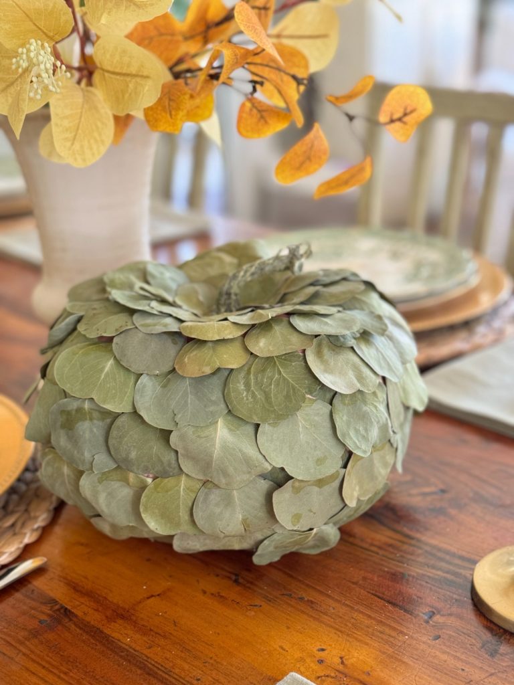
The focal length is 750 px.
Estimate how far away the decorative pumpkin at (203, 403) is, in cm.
50.8
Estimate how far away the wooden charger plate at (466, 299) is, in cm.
95.0
